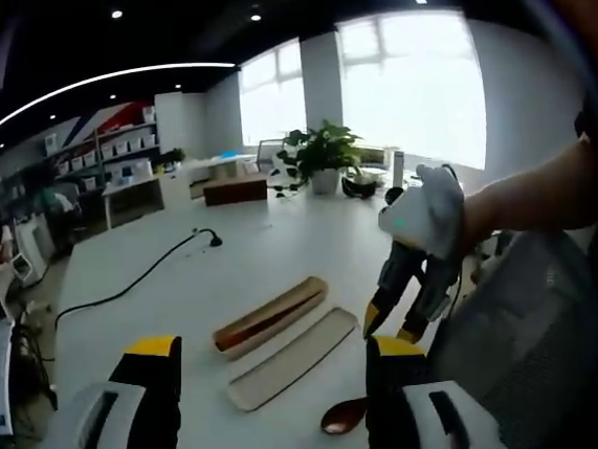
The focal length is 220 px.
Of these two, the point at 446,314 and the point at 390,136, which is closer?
the point at 446,314

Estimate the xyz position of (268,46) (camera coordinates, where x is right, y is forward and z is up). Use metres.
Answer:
(-0.457, 3.015, 3.222)

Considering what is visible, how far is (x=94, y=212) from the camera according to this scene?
11.658ft

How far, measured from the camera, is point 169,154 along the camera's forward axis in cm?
292.7

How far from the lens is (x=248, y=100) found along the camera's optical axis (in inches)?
155.13

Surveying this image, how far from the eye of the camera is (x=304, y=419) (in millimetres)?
194

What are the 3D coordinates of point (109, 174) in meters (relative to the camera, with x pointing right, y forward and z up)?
(-4.505, 3.787, 1.309)

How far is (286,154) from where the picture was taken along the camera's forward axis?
104.6 cm

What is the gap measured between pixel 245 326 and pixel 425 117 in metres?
2.522

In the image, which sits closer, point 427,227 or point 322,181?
point 427,227

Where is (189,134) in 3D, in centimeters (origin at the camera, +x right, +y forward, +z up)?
(-290.9, 511.9, 248.7)

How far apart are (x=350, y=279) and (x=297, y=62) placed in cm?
359.0

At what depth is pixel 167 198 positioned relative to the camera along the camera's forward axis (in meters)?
2.642

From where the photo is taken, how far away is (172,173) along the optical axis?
2.683 meters

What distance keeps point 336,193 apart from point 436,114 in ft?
5.808

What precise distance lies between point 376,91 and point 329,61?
0.801 m

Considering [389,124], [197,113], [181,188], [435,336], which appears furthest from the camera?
[197,113]

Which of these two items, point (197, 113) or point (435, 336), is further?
point (197, 113)

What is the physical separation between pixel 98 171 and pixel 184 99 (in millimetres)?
2969

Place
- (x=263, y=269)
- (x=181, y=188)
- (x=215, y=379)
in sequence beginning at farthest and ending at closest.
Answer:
(x=181, y=188) → (x=263, y=269) → (x=215, y=379)

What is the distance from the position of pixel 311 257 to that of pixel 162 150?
19.011 feet

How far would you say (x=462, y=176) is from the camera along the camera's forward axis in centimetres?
179.9

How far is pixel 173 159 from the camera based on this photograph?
2964mm
